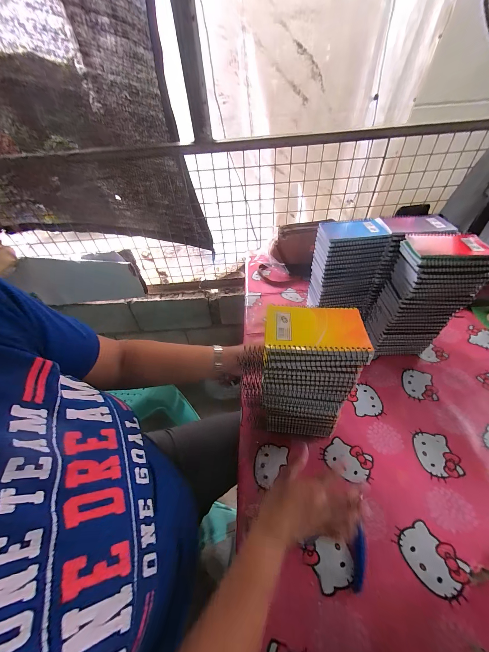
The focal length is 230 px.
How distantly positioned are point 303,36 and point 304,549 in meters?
2.06

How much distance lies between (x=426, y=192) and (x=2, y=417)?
4.269ft

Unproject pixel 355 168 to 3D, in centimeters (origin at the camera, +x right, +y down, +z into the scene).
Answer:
(40.5, -57.4, 84.6)

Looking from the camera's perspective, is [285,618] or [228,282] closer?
[285,618]

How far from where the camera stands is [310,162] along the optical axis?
0.83m

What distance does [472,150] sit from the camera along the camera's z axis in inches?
31.77

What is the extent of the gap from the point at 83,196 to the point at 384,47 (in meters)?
1.77

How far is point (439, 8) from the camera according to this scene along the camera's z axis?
49.23 inches

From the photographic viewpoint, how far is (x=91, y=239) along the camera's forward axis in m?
0.97

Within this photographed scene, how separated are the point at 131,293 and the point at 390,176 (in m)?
1.18

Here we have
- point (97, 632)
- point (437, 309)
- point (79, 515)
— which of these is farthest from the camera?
point (437, 309)

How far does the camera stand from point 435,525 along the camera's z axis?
1.240 ft

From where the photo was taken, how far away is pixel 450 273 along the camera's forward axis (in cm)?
43.3

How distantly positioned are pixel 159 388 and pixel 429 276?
76.6 cm

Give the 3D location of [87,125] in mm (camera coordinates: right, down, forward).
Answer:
(-496, -635, 732)

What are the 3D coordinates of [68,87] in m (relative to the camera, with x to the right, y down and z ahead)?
(-0.523, -0.706, 0.686)

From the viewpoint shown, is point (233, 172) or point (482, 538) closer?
point (482, 538)

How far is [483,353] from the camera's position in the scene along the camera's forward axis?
23.39 inches

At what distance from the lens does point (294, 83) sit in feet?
4.39

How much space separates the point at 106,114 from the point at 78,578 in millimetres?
1087

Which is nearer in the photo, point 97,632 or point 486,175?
point 97,632

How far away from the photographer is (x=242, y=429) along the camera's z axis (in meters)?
0.51

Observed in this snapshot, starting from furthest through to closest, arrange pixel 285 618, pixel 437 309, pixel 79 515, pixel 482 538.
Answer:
pixel 437 309
pixel 482 538
pixel 285 618
pixel 79 515
